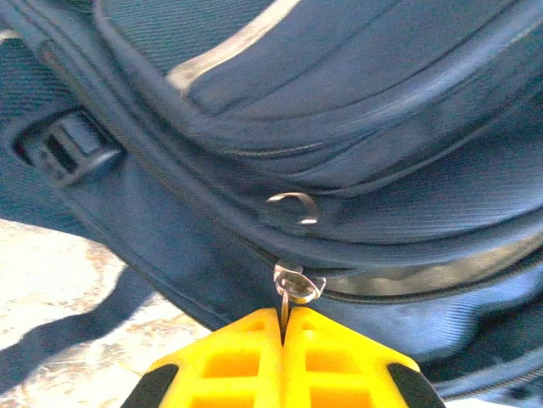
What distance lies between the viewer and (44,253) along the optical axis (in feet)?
0.68

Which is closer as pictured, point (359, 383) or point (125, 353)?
point (359, 383)

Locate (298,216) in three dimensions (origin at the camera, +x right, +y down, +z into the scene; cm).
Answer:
(0.6, 0.3, 9.0)

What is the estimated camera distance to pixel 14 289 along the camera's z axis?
0.20 metres

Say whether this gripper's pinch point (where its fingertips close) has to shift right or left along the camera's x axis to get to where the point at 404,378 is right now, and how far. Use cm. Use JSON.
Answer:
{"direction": "right", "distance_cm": 2.1}

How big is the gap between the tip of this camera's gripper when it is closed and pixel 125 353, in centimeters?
14.8

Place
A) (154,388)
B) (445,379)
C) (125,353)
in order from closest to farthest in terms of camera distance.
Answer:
(154,388), (445,379), (125,353)

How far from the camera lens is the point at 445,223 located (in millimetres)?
81

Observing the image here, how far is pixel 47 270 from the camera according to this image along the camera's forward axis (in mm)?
207

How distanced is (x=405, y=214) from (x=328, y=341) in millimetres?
36

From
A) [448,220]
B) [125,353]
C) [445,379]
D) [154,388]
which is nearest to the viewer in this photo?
[154,388]

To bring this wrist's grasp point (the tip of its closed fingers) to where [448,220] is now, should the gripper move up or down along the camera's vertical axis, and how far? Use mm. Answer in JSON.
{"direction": "up", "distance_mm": 31}

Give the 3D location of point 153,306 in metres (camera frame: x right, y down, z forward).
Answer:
(-0.075, 0.062, 0.203)

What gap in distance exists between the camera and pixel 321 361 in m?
0.07

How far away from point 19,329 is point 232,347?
0.657ft

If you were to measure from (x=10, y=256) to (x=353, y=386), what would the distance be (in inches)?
9.19

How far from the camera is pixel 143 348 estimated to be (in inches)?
7.78

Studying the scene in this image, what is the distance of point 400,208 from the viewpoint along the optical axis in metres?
0.08

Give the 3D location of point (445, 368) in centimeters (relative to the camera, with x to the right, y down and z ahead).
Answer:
(6.4, 6.2, 12.4)

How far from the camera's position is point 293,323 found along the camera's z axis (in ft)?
0.26

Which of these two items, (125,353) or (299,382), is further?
(125,353)

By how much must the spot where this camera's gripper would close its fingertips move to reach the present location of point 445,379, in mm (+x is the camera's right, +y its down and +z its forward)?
(62, 30, 30)

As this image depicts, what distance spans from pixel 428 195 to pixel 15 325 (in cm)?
24.1

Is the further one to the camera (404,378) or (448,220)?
(448,220)

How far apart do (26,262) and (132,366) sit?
94mm

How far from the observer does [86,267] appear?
0.21m

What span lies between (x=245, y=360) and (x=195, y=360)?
1.2 cm
